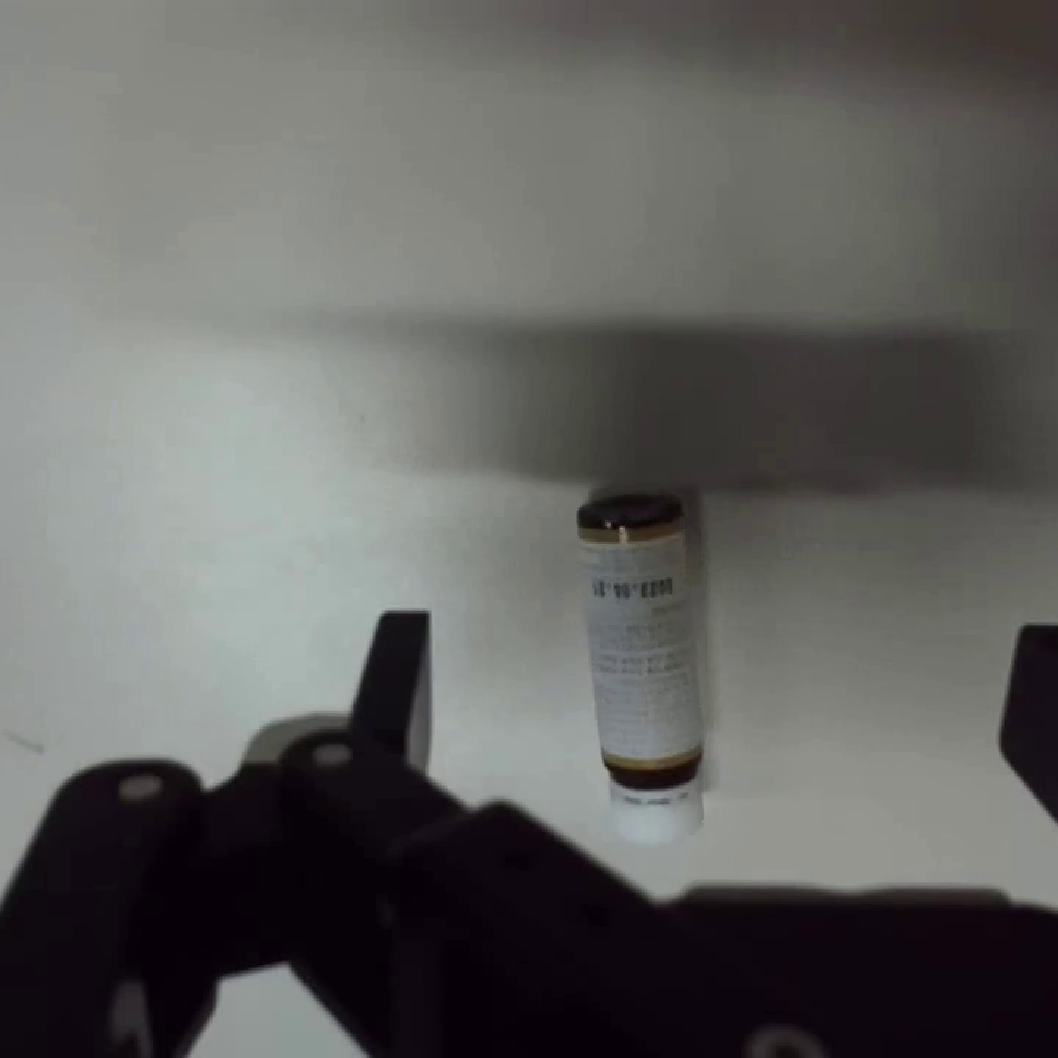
how wide is the bottle at column 642, row 648, more than 0.42 in?
=> yes
What would the bottle at column 642, row 648 measure tip to tip? A rough figure will do.
=> about 3 in
what depth is the bottle at column 642, row 648 at
A rough figure will do.
=> about 10 in
